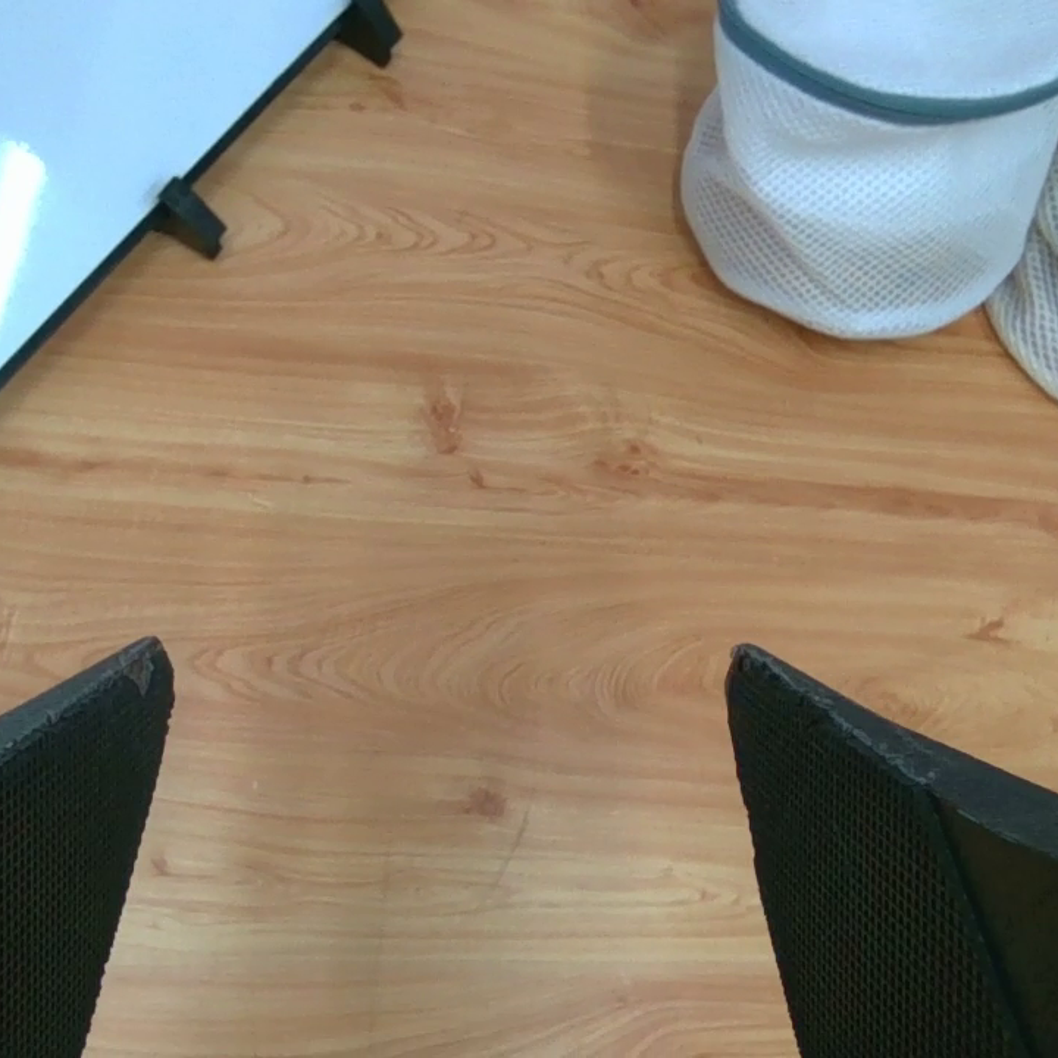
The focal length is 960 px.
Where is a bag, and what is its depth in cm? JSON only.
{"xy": [873, 141], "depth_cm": 38.2}
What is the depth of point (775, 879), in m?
0.12
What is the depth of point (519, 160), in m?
0.48
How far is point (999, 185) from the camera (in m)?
0.42
